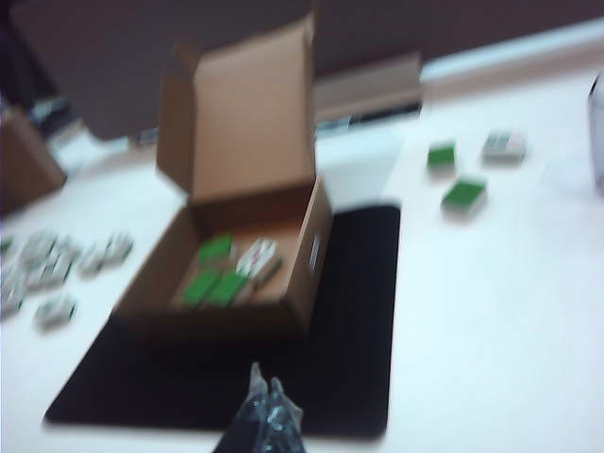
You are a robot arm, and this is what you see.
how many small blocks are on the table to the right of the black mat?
three
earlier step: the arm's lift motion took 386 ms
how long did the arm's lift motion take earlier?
386 ms
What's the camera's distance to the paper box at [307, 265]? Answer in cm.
43.5 centimeters
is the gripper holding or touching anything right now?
no, nothing
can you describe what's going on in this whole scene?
an open cardboard box sits on a black mat on a white table, with some green and white tile-like blocks inside it. more of these blocks are scattered on the table to the left and right. the picture is quite blurry, and the gripper tips show at the bottom.
